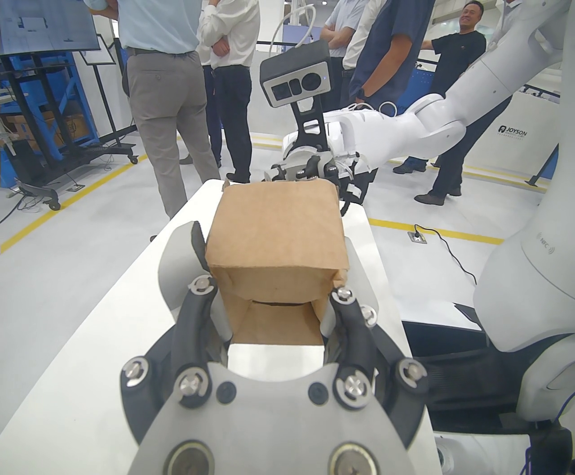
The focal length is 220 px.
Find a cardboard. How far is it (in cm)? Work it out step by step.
Location: (276, 254)
Edges: (210, 266), (347, 260)
Apparent size = sqrt((347 - 210)^2 + (266 - 260)^2) = 137 px
True size ≈ 6.2 cm
Distance from the camera = focal length * true size / apparent size = 220 * 6.2 / 137 = 10.0 cm
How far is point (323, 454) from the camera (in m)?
0.05
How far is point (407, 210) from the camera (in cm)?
198.6
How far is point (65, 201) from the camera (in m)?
1.69
